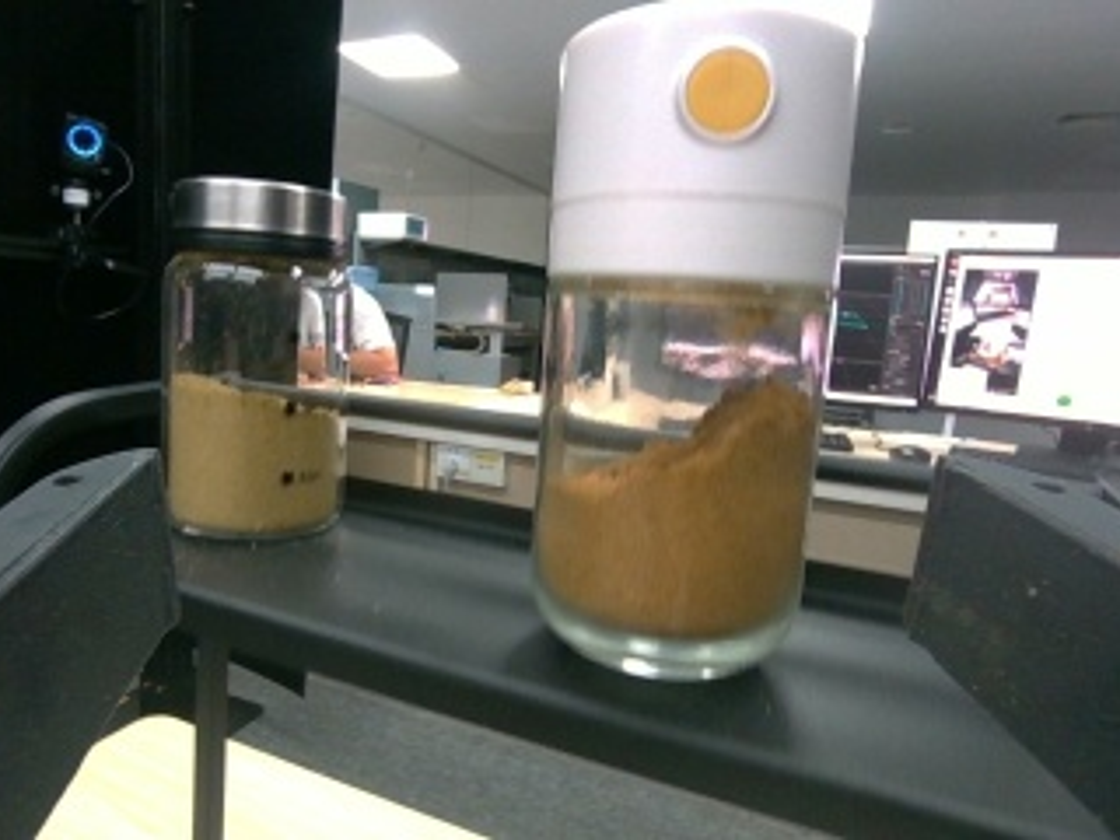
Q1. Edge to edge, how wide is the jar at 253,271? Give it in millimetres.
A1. 53

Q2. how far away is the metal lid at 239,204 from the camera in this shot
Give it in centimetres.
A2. 21.3

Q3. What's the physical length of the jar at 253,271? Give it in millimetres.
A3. 100

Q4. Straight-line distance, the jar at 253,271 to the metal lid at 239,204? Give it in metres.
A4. 0.019

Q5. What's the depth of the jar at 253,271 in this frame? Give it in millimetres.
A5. 215

